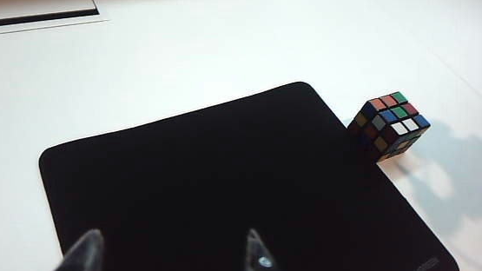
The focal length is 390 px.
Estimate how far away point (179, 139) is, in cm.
45.6
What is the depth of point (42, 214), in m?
0.371
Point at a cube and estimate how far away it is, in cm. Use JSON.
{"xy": [388, 123], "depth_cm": 46.4}
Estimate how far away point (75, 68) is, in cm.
50.0
